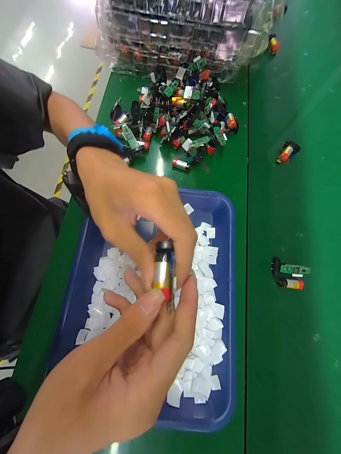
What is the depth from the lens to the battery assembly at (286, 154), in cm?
36.1
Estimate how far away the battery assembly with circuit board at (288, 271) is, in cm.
28.8
